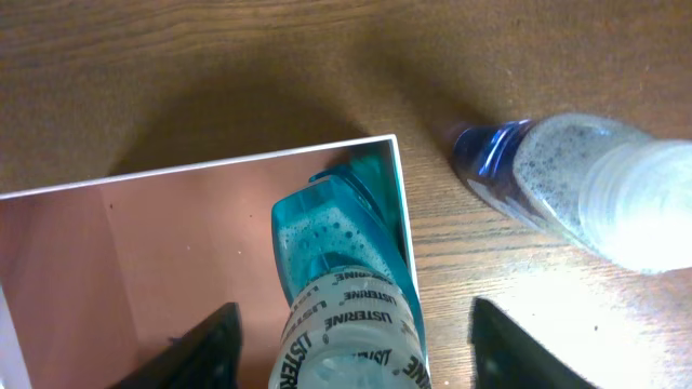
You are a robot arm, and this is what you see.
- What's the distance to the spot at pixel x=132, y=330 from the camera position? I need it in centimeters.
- 25.0 cm
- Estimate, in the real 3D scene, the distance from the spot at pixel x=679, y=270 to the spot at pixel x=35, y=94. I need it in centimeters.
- 45.4 cm
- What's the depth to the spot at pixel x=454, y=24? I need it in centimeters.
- 22.3 cm
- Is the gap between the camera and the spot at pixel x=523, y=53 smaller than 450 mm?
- Yep
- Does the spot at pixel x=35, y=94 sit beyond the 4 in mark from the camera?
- Yep
